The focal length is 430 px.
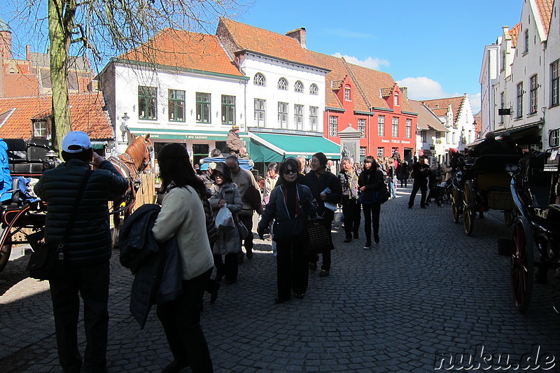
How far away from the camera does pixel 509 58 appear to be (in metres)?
25.3

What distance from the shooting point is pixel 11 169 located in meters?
6.55

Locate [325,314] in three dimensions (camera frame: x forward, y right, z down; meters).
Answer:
(4.57, 0.49, 1.37)

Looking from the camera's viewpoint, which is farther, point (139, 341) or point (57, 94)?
point (57, 94)

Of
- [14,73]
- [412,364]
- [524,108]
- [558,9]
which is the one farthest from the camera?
[14,73]

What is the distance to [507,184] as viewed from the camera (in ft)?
27.0

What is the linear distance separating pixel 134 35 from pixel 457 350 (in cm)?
947

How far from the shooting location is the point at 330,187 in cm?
659

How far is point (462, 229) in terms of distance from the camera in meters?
9.96

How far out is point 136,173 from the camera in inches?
354

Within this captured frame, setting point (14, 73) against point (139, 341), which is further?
point (14, 73)

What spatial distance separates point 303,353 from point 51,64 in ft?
30.4

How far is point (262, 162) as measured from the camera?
25.3 m

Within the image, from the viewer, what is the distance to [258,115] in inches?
1070

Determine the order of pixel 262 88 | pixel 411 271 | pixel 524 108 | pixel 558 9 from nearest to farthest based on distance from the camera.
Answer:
pixel 411 271 → pixel 558 9 → pixel 524 108 → pixel 262 88

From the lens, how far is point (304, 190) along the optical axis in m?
5.30

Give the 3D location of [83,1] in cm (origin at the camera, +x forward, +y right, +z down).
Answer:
(948, -436, -412)

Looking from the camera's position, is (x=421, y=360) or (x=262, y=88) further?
(x=262, y=88)

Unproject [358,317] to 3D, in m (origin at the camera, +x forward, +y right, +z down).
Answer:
(4.46, 0.82, 1.37)

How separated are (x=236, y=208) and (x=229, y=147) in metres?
6.69

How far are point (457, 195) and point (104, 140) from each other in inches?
484

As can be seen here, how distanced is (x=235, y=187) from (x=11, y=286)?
3266 millimetres

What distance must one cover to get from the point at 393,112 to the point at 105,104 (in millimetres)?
27229
